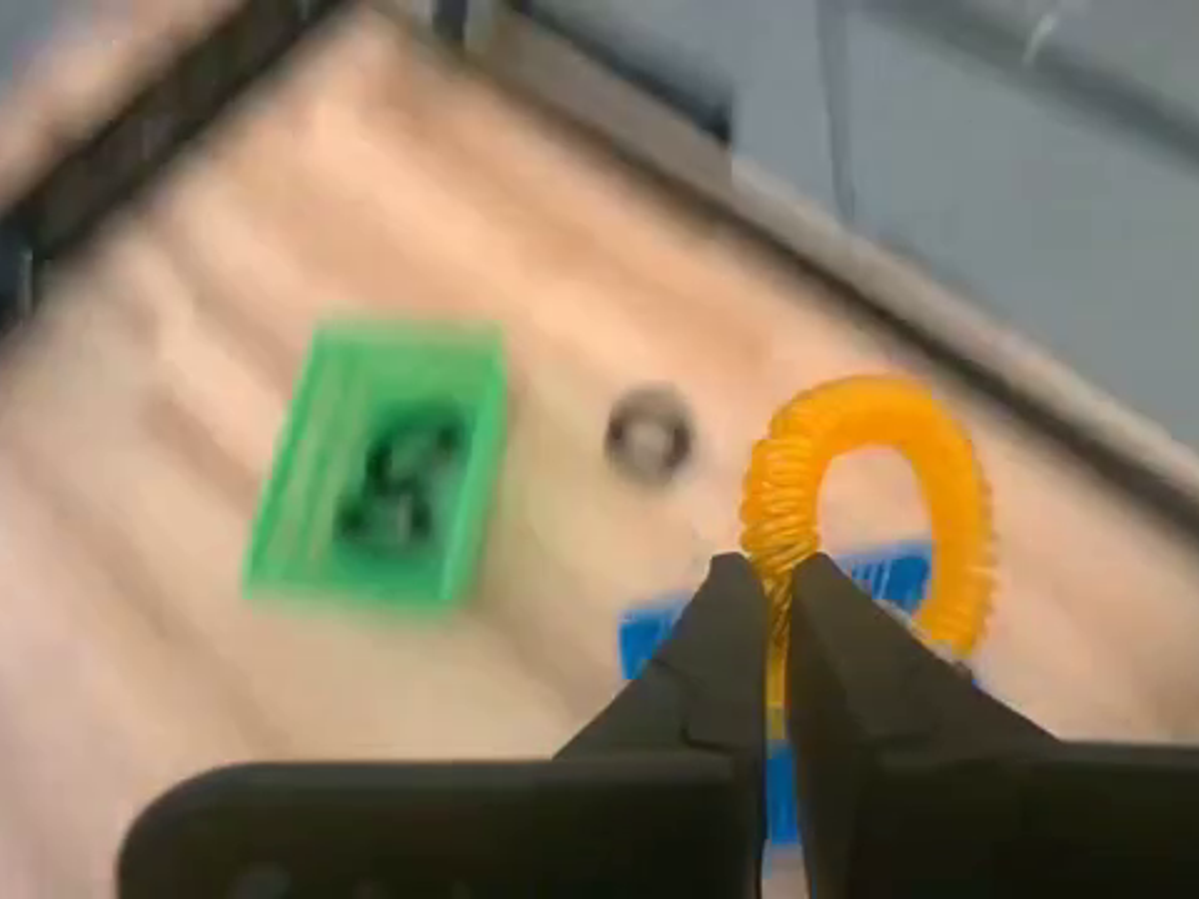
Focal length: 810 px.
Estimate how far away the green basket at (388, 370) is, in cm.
45.7
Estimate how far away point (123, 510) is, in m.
0.498
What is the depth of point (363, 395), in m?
0.490
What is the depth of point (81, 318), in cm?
55.0
